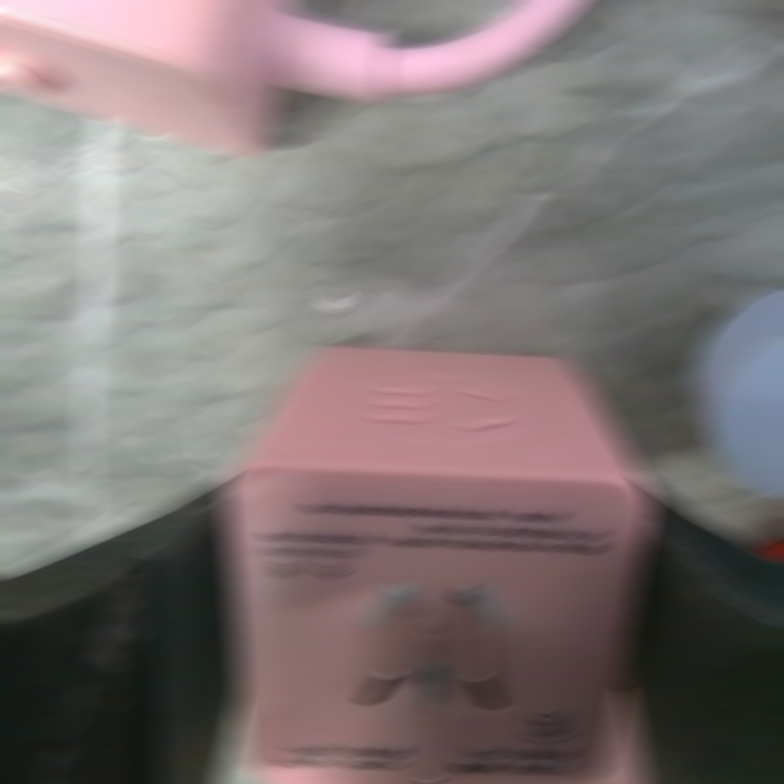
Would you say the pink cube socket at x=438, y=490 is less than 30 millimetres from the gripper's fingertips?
no
